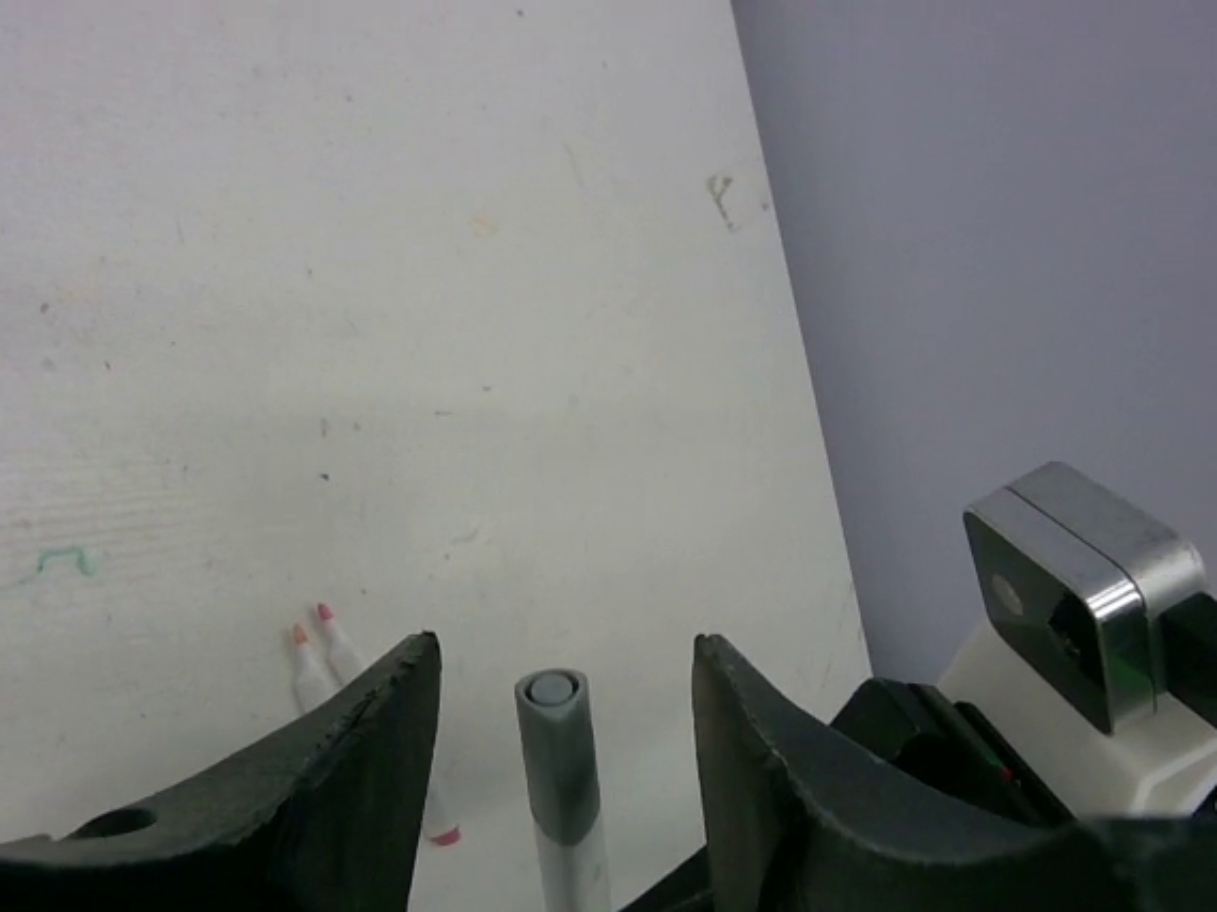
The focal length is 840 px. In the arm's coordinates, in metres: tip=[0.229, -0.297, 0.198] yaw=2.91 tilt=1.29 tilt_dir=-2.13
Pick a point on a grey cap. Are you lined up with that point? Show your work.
Grey cap: at (551, 695)
Going straight down, the gripper lands at: (154, 709)
Gap right in the image ≈ -0.013 m (measured in the arm's xy plane; from this camera angle, the point appears right of the landing spot)
Gap up in the image ≈ -0.008 m
Image right, in the arm's axes = (cos(yaw), sin(yaw)) = (cos(2.91), sin(2.91)) = (-0.973, 0.230)
Image up, in the arm's axes = (-sin(yaw), cos(yaw)) = (-0.230, -0.973)
Move = gap right · image right + gap up · image up = -0.013 · (-0.973, 0.230) + (-0.008) · (-0.230, -0.973) = (0.014, 0.005) m
New position = tip + move = (0.229, -0.297) + (0.014, 0.005) = (0.243, -0.292) m
Distance to move = √(0.014² + 0.005²) = 0.015 m
Lined up (within 0.02 m)? 0.015 < 0.02, so yes
